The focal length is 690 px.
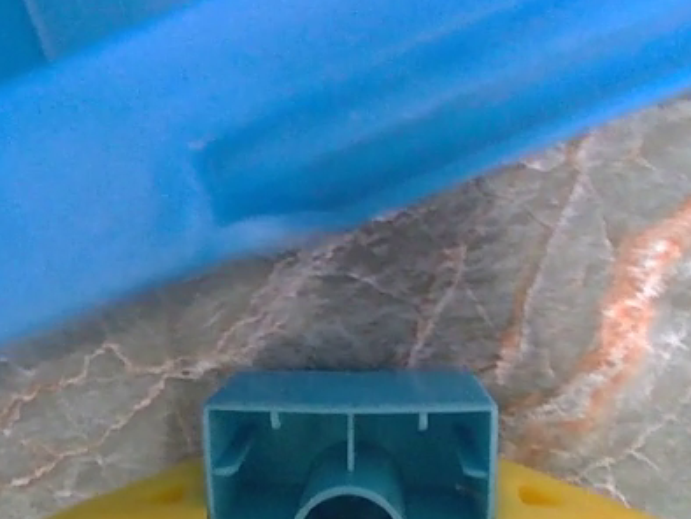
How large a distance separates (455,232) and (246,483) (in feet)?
0.140

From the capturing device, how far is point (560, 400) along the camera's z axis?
9.6cm

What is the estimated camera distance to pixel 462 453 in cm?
7.9

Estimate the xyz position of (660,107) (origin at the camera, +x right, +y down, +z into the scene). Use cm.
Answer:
(4.3, -2.1, 9.4)

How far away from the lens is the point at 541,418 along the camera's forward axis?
96 mm

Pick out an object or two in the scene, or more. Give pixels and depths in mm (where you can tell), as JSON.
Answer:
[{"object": "light-blue brick", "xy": [351, 505]}, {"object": "blue brick", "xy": [351, 426], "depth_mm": 76}, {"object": "tray wall", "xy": [404, 67], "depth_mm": 42}]

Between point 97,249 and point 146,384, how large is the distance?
61 millimetres

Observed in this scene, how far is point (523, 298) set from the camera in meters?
0.096

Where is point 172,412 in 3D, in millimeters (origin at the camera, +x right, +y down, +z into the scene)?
(-25, 22, 99)

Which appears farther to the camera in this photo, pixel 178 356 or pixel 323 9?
pixel 178 356

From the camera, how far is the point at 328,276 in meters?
0.097

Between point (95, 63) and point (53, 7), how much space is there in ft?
0.223

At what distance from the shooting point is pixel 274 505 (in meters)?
0.079

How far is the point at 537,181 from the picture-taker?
9.5 cm

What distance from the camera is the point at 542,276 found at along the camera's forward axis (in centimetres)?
9.5

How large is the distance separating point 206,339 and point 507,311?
43mm

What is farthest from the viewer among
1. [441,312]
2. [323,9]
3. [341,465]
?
[441,312]
